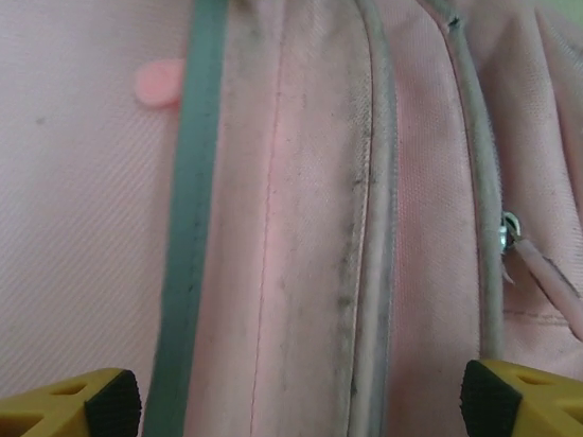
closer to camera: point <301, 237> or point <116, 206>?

point <301, 237>

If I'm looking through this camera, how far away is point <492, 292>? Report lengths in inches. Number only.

3.9

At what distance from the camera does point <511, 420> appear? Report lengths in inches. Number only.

2.8

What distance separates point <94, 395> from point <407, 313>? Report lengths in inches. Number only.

2.9

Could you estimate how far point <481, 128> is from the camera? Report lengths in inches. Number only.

4.3

